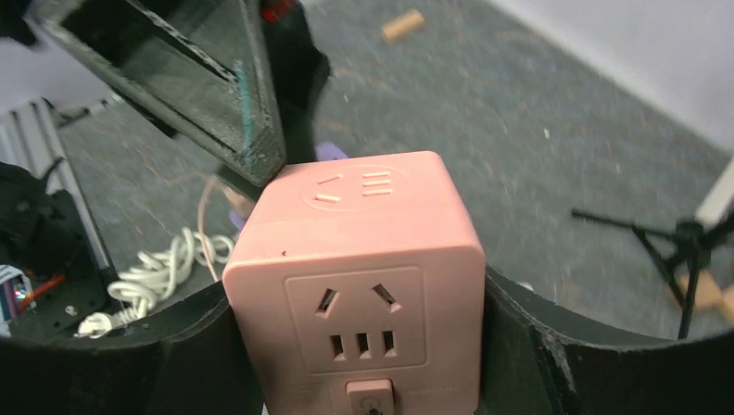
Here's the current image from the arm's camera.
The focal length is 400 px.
- Which one's nearer, the point at (361, 105) or the point at (640, 244)?
= point at (640, 244)
- Tell me: the point at (363, 33) or the point at (390, 144), which is nearer the camera?
= point at (390, 144)
- Please give distance of the point at (556, 15) from the point at (361, 105). Answer in m. Leave out the unit.
= 0.345
- How far back from the point at (619, 283) is the point at (620, 84) along the optical axis, in m? Leave out the unit.
= 0.146
- how far between the point at (640, 244) and the point at (620, 84)
Answer in m. Leave out the unit.
= 0.259
- Q: distance between the point at (390, 144) and the point at (363, 33), in m? Leave out the unit.
= 0.243
- I'd like the distance from the camera to the point at (556, 15). Answer in m. Leave out the unit.
= 0.626
